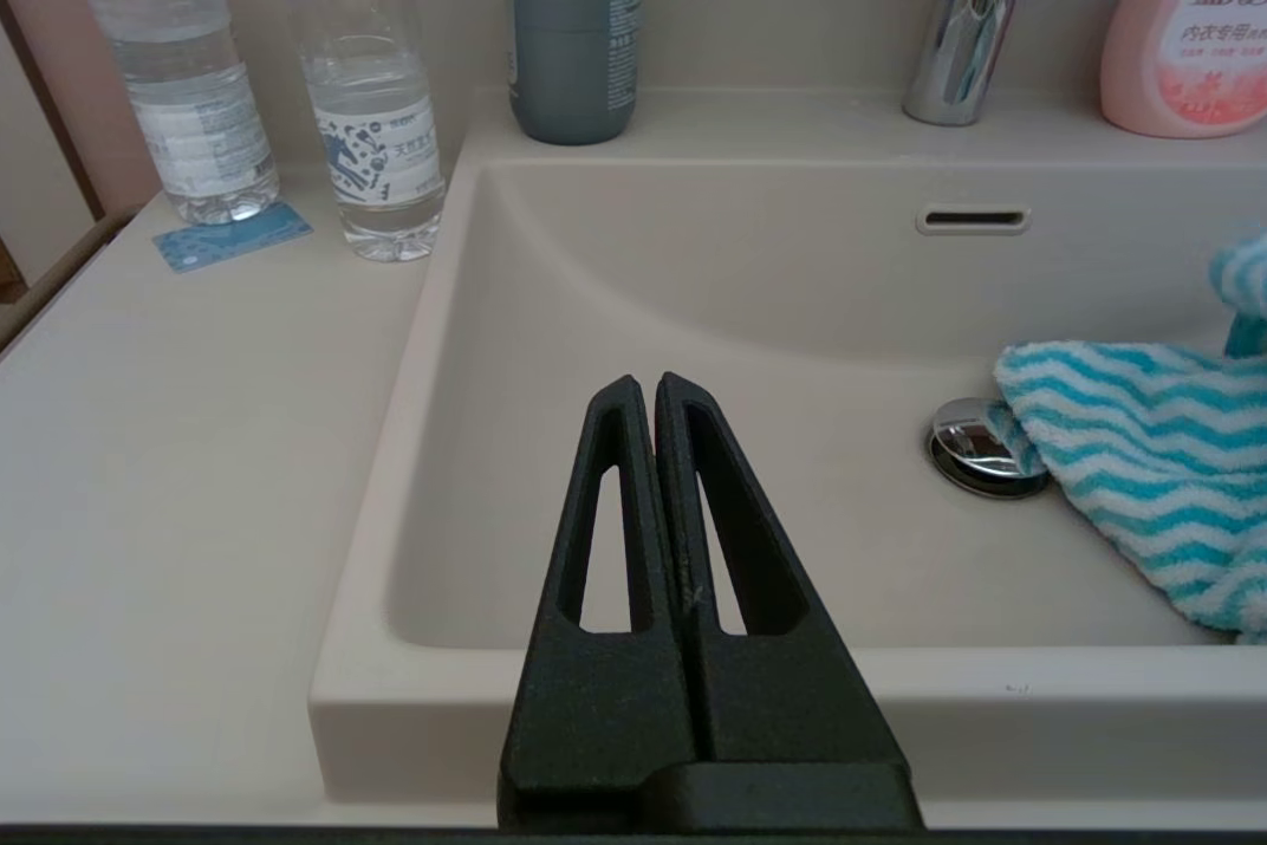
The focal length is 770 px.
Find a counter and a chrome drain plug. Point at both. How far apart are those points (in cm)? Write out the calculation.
Counter: at (118, 474), depth ≈ 32.1 cm
Chrome drain plug: at (962, 431), depth ≈ 41.5 cm
Offset in the image plane ≈ 40.3 cm
Depth offset = 41.5 - 32.1 = 9.4 cm
Straight-line distance = √(offset in the image plane² + depth offset²) = √(40.3² + 9.4²) = 41.4 cm
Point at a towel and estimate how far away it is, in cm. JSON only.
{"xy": [1158, 474], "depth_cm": 36.3}
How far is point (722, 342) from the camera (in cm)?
47.1
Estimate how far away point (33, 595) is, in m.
0.28
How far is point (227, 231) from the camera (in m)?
0.46
